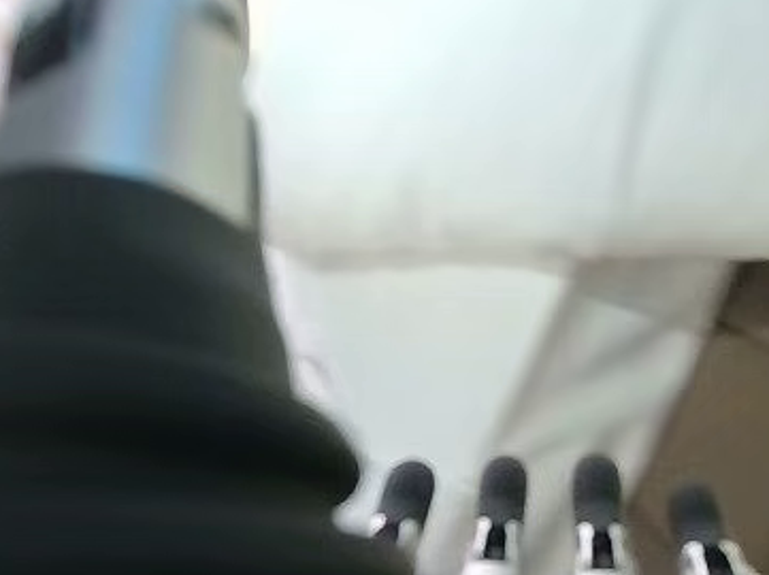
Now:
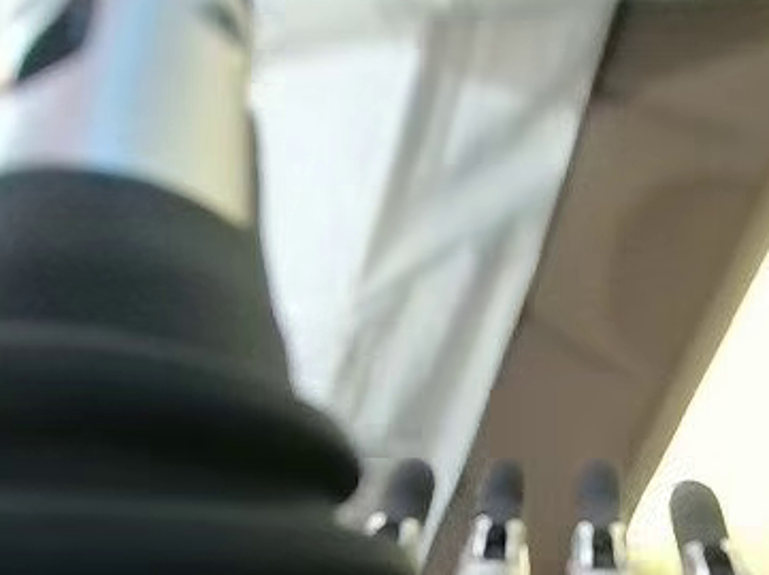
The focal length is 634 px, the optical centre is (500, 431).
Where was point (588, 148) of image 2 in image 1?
[706, 364]
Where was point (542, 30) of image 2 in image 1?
[674, 274]
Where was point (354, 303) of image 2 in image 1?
[479, 467]
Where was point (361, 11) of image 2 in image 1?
[528, 251]
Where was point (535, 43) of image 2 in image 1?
[667, 283]
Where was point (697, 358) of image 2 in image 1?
out of view
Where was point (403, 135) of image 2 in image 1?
[545, 342]
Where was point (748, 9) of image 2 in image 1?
out of view
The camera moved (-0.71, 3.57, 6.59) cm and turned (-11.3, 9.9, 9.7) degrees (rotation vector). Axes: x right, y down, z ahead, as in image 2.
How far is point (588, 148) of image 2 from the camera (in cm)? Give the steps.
Same point in image 1: (706, 364)
Lens distortion: small
With the camera's turn undone = (706, 364) rotated by (11.3, -9.9, -9.7) degrees = (572, 213)
Parallax in y = 213 - 148 = 65 px
Pixels from centre = 213 - 431 = -218 px
Depth = (focal length * move down - pixels from centre * move ahead) / parallax = (634 * 3.57 - (-218) * 6.59) / 65 = (2263.38 - (-1436.62)) / 65 = 3700 / 65 = 56.9 cm
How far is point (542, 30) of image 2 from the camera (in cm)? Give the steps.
Same point in image 1: (674, 274)
Lens distortion: small
With the camera's turn undone = (674, 274) rotated by (11.3, -9.9, -9.7) degrees = (528, 120)
Parallax in y = 120 - 30 = 90 px
Pixels from centre = 120 - 431 = -311 px
Depth = (focal length * move down - pixels from centre * move ahead) / parallax = (634 * 3.57 - (-311) * 6.59) / 90 = (2263.38 - (-2049.49)) / 90 = 4312.87 / 90 = 47.9 cm
